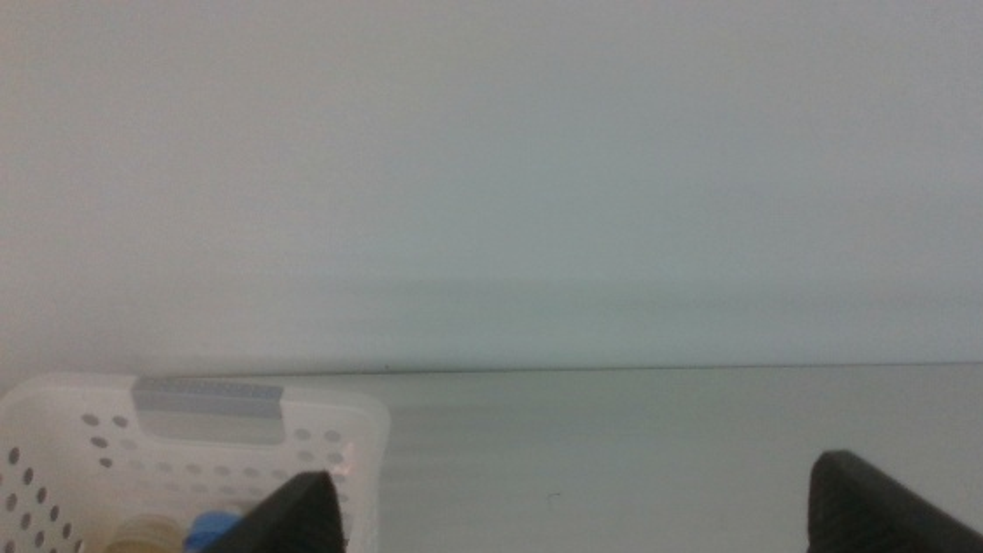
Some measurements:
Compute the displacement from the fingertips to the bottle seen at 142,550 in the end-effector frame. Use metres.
Left 0.238m; down 0.212m; forward 0.271m

